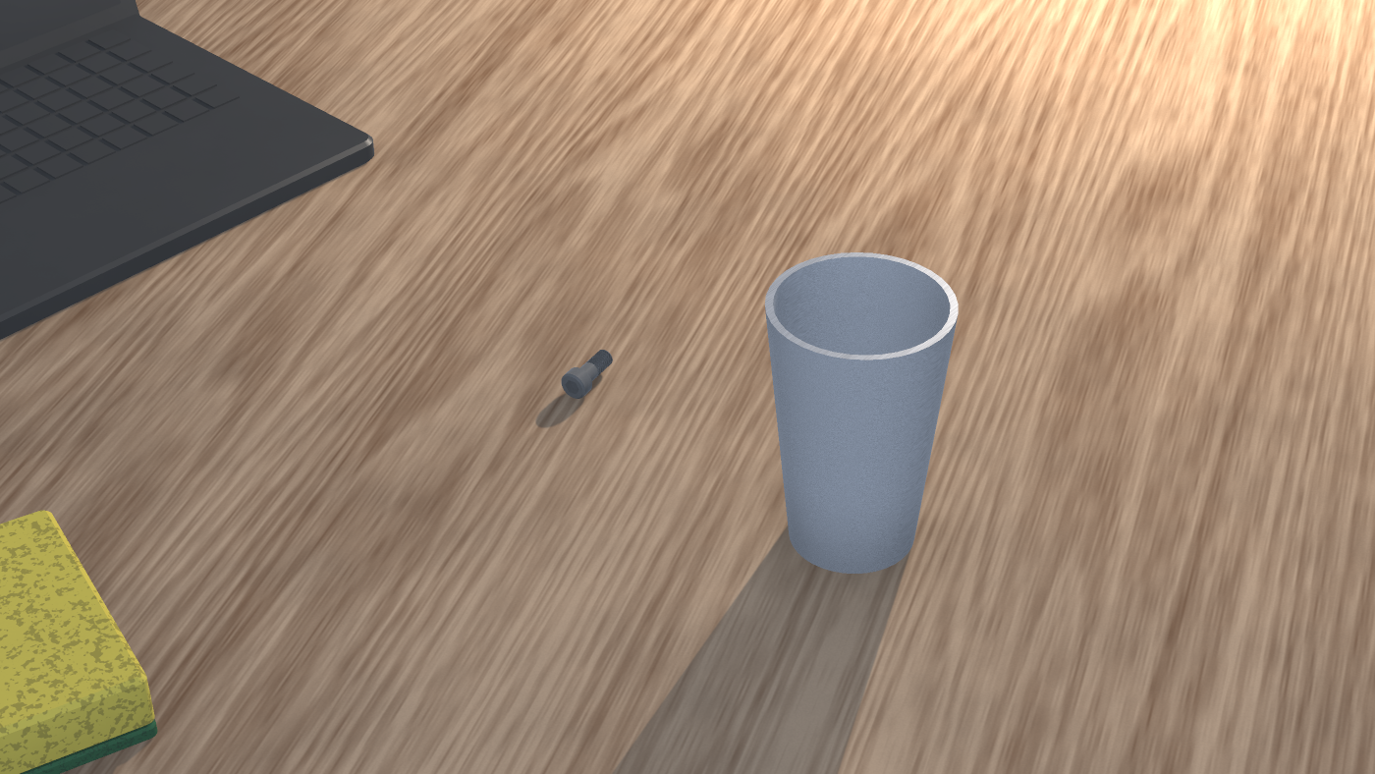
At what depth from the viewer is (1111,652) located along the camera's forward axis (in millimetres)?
839

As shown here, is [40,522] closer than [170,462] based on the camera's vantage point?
Yes

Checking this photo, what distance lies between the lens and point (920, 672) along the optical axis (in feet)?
2.729

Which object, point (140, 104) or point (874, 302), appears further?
point (140, 104)

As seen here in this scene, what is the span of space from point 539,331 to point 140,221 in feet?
0.677

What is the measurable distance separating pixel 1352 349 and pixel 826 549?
0.280 m

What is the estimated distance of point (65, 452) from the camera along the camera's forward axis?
3.097 feet

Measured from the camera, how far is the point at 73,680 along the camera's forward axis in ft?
2.592

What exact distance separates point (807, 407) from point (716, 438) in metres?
0.124

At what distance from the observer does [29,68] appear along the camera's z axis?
119.4cm

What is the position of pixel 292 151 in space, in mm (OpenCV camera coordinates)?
(-195, -116, 1120)

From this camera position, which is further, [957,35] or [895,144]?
[957,35]

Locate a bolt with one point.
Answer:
[585,374]

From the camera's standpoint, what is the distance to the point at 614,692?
2.704 feet

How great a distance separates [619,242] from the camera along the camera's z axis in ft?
3.519

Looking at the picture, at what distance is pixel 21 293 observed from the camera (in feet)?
3.346

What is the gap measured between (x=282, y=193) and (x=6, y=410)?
0.191 meters

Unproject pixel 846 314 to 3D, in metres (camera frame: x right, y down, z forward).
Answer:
(0.061, -0.028, 0.872)
